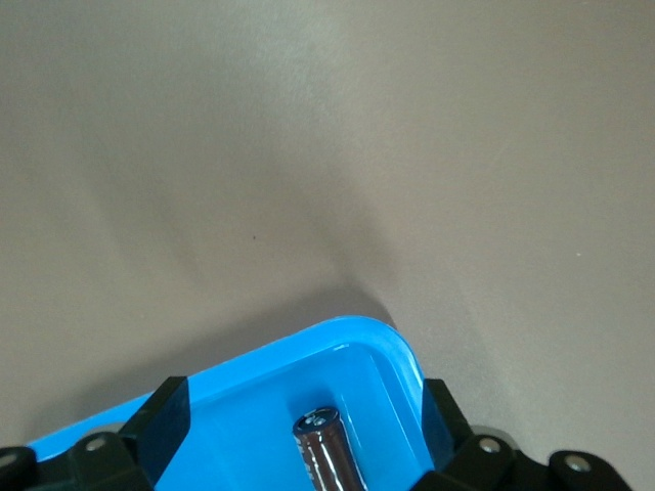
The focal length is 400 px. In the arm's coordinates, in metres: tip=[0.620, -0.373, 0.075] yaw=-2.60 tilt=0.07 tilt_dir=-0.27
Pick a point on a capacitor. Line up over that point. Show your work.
Capacitor: pixel (330, 453)
Going straight down, the gripper lands at: (316, 362)
Offset right in the picture: about 0.006 m
Offset up in the picture: about -0.054 m
Picture right, in the arm's axes = (cos(yaw), sin(yaw)) = (cos(-2.60), sin(-2.60)) = (-0.857, -0.516)
Picture up, in the arm's axes = (-sin(yaw), cos(yaw)) = (0.516, -0.857)
Move = offset right * picture right + offset up * picture up = 0.006 * (-0.857, -0.516) + (-0.054) * (0.516, -0.857) = (-0.033, 0.043) m
New position = tip + move = (0.620, -0.373) + (-0.033, 0.043) = (0.587, -0.330) m
Length of the move = sqrt((-0.033)^2 + 0.043^2) = 0.054 m
Lined up before moving (within 0.02 m)? 0.054 >= 0.02, so no
